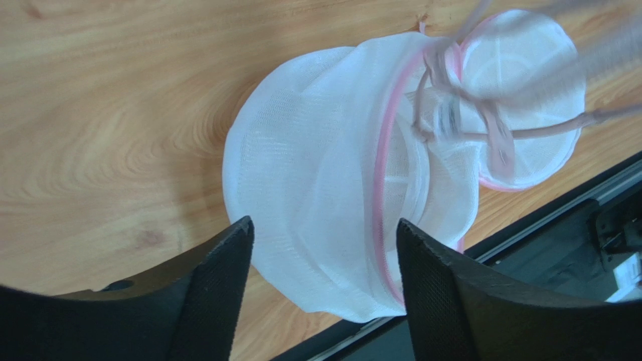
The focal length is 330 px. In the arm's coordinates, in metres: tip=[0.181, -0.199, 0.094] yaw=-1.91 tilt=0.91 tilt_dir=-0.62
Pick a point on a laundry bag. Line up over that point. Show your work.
Laundry bag: pixel (331, 195)
Where the gripper would land: (290, 212)
Offset right in the picture ≈ 0.024 m
Offset up in the picture ≈ 0.011 m
Picture right, in the arm's axes = (cos(yaw), sin(yaw)) = (cos(-1.91), sin(-1.91)) = (-0.333, -0.943)
Picture up, in the arm's axes = (-sin(yaw), cos(yaw)) = (0.943, -0.333)
Move = offset right × picture right + offset up × picture up = 0.024 × (-0.333, -0.943) + 0.011 × (0.943, -0.333) = (0.002, -0.026) m
New position = tip + move = (0.181, -0.199) + (0.002, -0.026) = (0.183, -0.225) m
Length of the move = √(0.002² + (-0.026)²) = 0.026 m
Lined up before moving (within 0.02 m)? 0.026 ≥ 0.02, so no
